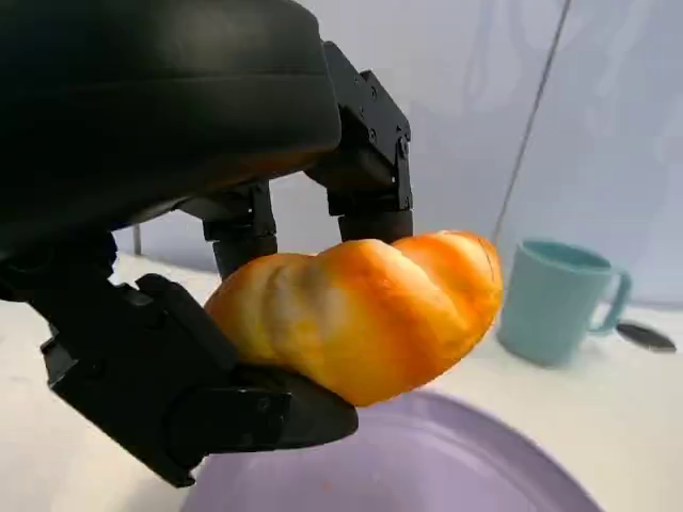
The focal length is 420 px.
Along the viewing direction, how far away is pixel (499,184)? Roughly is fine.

Roughly 0.42 m.

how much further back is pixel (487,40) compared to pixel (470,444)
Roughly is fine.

Roughly 0.12 m.

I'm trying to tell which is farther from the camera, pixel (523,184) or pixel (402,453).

Pixel (523,184).

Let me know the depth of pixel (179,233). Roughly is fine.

Roughly 0.44 m.

